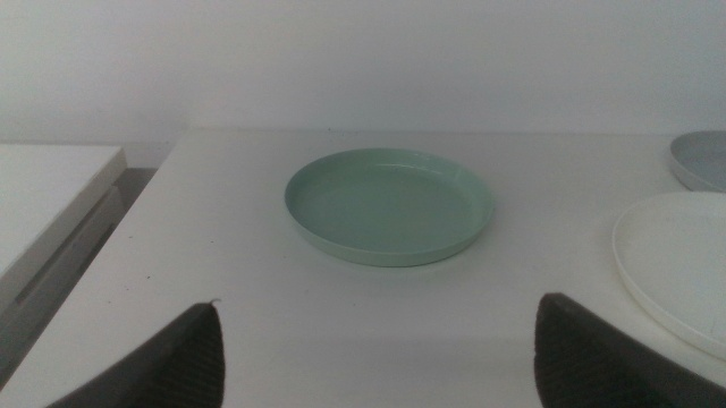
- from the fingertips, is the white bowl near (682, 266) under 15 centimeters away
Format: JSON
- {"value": false}
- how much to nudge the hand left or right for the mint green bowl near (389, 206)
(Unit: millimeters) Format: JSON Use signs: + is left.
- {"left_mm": -22}
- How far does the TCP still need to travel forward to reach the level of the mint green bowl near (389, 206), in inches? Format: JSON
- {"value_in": 13.6}
